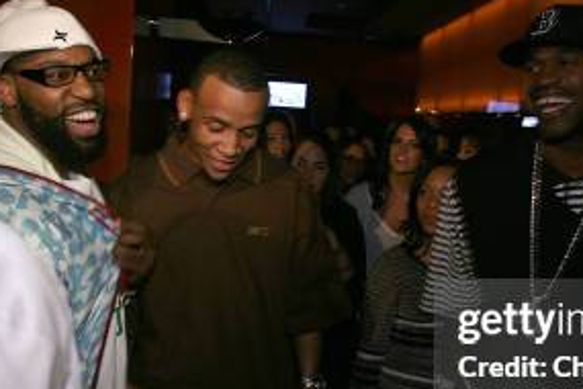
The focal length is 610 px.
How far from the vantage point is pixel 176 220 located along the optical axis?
254 centimetres

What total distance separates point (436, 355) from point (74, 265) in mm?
1152

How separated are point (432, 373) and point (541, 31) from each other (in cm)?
131

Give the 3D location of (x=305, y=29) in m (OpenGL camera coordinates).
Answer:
(0.41, 4.36, -16.19)

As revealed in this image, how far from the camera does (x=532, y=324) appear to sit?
1.83 metres

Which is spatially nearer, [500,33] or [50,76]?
[50,76]

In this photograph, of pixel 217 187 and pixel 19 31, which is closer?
pixel 19 31

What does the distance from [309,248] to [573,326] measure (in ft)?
3.93

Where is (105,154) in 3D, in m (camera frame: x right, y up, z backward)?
(-1.27, 0.27, -4.26)

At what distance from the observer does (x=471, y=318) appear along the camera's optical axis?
184 centimetres

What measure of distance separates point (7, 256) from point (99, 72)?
68.7 inches

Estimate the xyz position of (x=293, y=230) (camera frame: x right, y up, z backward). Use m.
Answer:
(0.01, -0.16, -2.69)

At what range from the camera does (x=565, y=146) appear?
2.01 meters

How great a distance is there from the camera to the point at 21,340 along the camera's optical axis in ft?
2.31

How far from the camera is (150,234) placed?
2367mm

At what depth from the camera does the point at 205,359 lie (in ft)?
7.77

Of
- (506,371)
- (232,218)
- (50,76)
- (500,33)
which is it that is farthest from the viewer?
(500,33)

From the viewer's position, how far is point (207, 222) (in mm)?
2527

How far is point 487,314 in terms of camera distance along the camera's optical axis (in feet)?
6.07

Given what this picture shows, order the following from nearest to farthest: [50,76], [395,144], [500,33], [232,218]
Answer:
1. [50,76]
2. [232,218]
3. [395,144]
4. [500,33]

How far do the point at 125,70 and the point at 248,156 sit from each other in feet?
6.05

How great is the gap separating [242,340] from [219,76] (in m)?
1.10

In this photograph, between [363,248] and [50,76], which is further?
[363,248]
